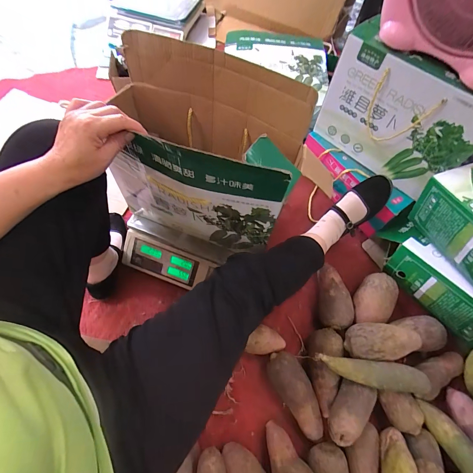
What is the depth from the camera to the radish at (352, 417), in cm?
56.6
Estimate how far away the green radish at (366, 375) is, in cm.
58.7
